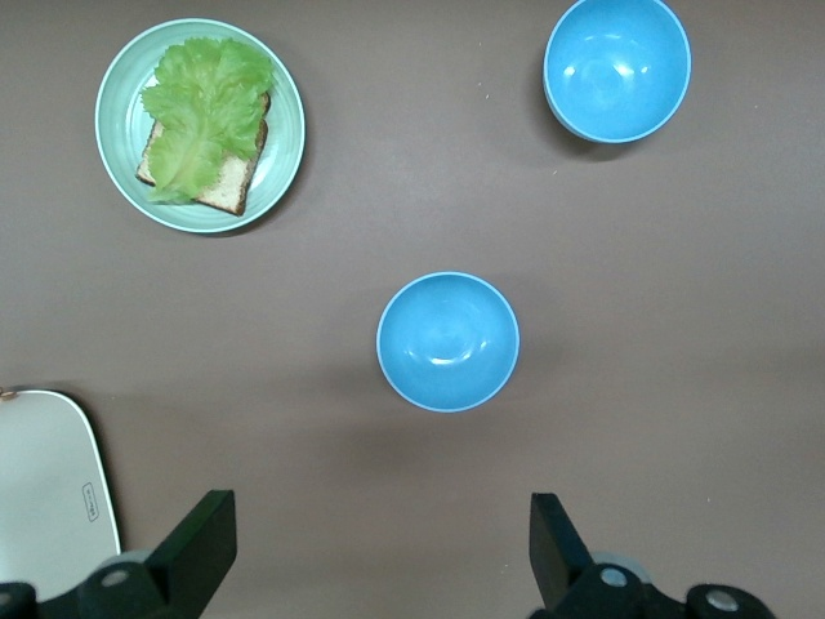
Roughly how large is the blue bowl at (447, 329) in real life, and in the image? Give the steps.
Actual span ≈ 13.6 cm
Edge pixels: (377, 342), (518, 342)
Apparent span = 518 - 377 = 141 px
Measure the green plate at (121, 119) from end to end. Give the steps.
Actual span ≈ 20.2 cm
Edge pixels: (103, 77), (296, 174)
Apparent span = sqrt((296 - 103)^2 + (174 - 77)^2) = 216 px
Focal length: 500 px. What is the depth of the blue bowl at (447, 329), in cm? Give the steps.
Distance from the camera = focal length * actual span / apparent span = 500 * 13.6 / 141 = 48.2 cm
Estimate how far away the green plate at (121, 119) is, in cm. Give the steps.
Distance from the camera = focal length * actual span / apparent span = 500 * 20.2 / 216 = 46.8 cm
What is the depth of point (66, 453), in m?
0.477
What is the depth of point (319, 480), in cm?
54.0
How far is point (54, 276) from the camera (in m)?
0.512
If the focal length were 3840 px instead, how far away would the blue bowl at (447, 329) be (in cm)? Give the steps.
Distance from the camera = focal length * actual span / apparent span = 3840 * 13.6 / 141 = 370.4 cm
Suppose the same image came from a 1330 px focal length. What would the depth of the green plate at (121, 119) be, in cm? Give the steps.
Distance from the camera = focal length * actual span / apparent span = 1330 * 20.2 / 216 = 124.4 cm
